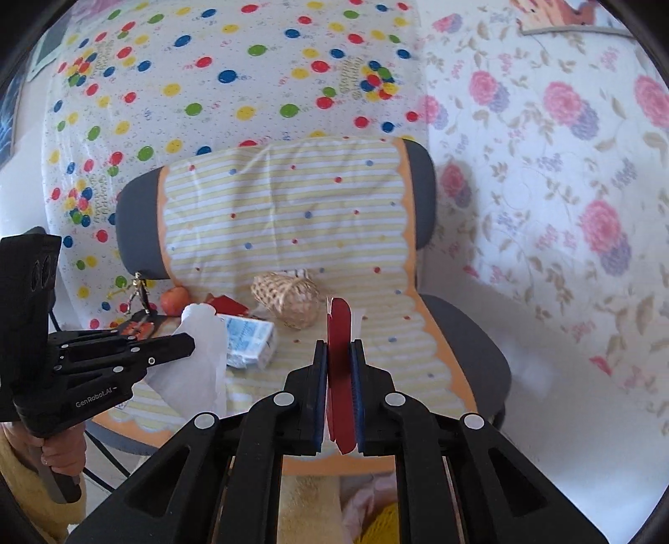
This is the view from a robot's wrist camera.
(1) Estimate the camera's range to the tissue at <197, 360>. Report lengths in cm.
Solution: 17.2 centimetres.
(2) Which is nearer to the camera, would you say: the spot at pixel <254, 393> or the small gold figurine at <140, 293>?
Solution: The spot at pixel <254, 393>.
(3) I'd like to know which is nearer the camera: the spot at pixel <282, 70> or the flattened red Ultraman carton at <340, 368>.
Solution: The flattened red Ultraman carton at <340, 368>.
(4) what depth is the spot at pixel <328, 123> at
Report lengths in cm.
Solution: 64.3 centimetres.
(5) I'd like the distance from the camera to the spot at pixel <176, 369>. Report lengths in cm.
Solution: 15.6 centimetres.
(6) Depth reading at the spot at pixel <183, 263>? Report lengths in cm.
Solution: 51.6 centimetres.
(7) I'd like to know which is nearer the camera: the spot at pixel <405, 195> or the spot at pixel <258, 141>.
Solution: The spot at pixel <405, 195>.
(8) Distance, the small gold figurine at <140, 293> to the flattened red Ultraman carton at <340, 368>? Report lengths in cm.
Solution: 63.0 centimetres.
